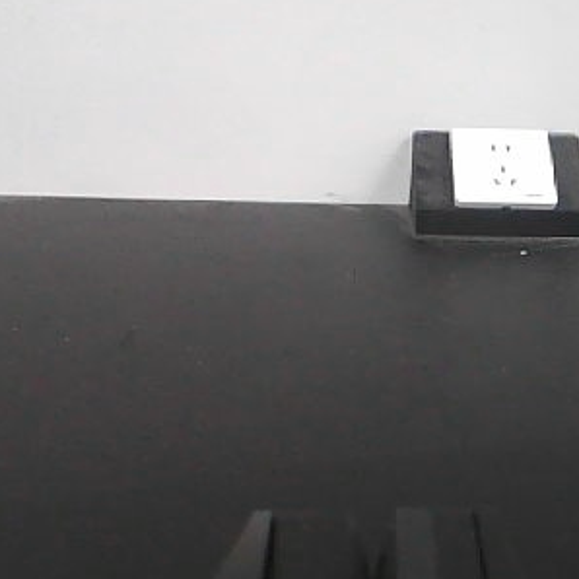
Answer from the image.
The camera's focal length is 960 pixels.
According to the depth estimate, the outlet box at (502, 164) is 80.6 cm from the camera.
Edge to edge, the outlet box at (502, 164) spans 8.4 cm.
